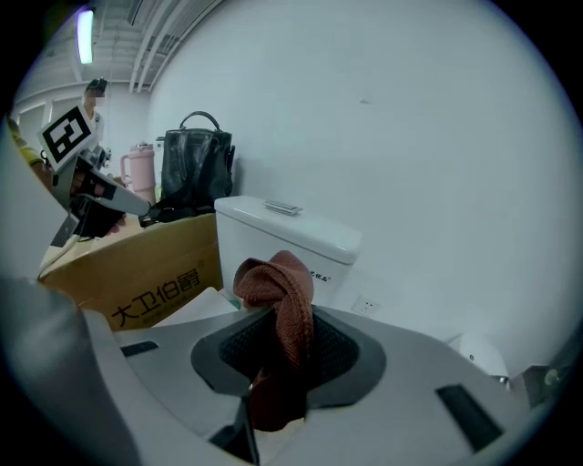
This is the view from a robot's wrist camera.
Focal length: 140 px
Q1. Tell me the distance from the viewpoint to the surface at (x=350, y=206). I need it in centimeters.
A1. Roughly 36.9 cm.

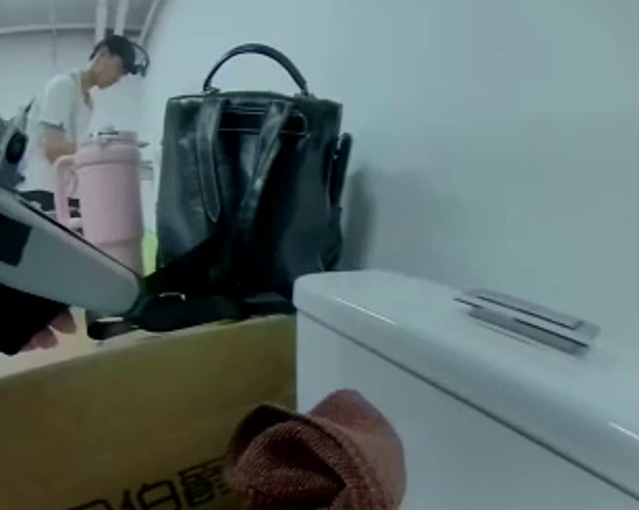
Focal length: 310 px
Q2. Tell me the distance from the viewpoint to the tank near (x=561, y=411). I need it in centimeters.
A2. Roughly 9.7 cm.

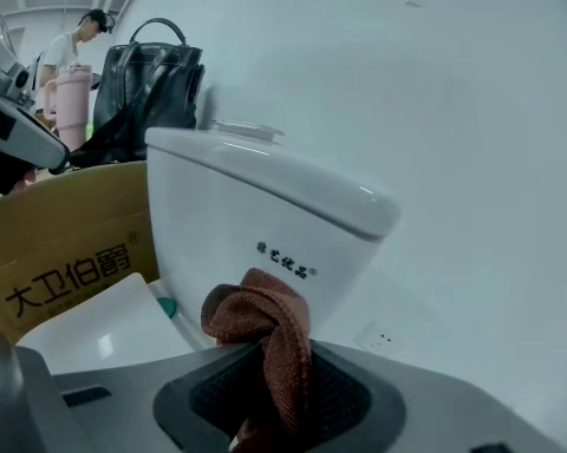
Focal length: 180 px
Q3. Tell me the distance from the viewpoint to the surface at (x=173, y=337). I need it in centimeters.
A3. Roughly 23.0 cm.

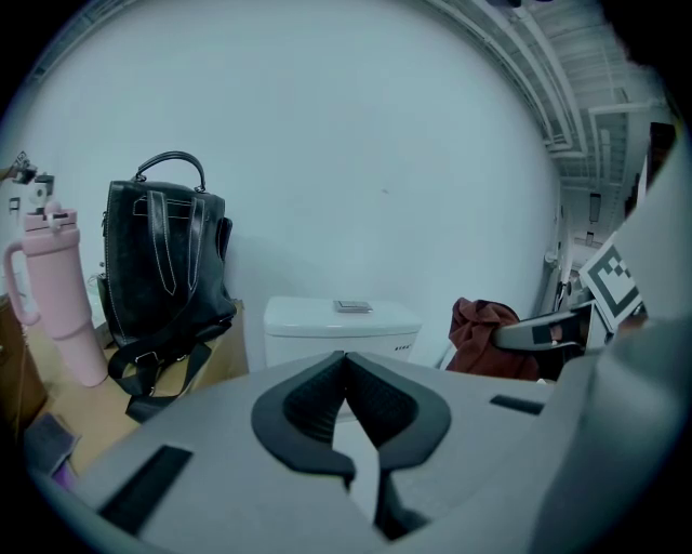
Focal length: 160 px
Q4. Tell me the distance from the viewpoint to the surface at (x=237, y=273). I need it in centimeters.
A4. Roughly 42.1 cm.

